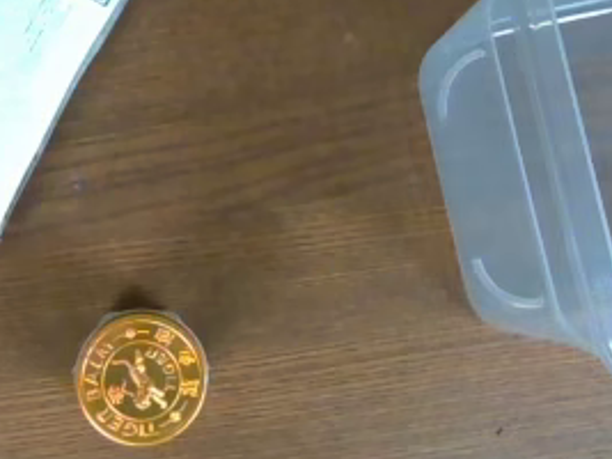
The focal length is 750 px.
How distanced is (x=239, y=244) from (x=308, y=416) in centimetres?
6.8

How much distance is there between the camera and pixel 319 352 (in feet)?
0.910

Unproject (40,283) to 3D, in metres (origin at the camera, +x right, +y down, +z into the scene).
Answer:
(-0.096, 0.019, 0.257)

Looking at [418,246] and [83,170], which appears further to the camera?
[418,246]

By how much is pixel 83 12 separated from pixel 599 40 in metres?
0.201

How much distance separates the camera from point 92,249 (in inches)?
10.31

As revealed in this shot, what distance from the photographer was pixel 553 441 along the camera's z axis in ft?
0.966

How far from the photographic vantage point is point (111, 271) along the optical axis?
26.3cm

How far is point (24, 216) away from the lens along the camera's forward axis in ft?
0.845

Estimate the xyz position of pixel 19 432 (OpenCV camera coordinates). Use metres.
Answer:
(-0.102, 0.072, 0.250)

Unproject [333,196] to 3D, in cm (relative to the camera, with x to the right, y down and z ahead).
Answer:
(0.9, -1.2, 28.4)

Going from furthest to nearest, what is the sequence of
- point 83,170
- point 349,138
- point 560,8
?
point 560,8 > point 349,138 > point 83,170

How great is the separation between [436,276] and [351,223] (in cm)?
3.8

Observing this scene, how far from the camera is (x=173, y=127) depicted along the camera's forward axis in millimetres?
273

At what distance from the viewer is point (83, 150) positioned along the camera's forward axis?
0.264m

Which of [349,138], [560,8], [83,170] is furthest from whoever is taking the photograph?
[560,8]

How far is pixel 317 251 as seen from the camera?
0.281 metres

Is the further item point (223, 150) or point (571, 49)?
point (571, 49)

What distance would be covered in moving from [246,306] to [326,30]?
0.109 m

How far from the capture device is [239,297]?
0.273 metres

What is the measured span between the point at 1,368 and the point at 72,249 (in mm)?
49

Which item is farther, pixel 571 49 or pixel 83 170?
pixel 571 49
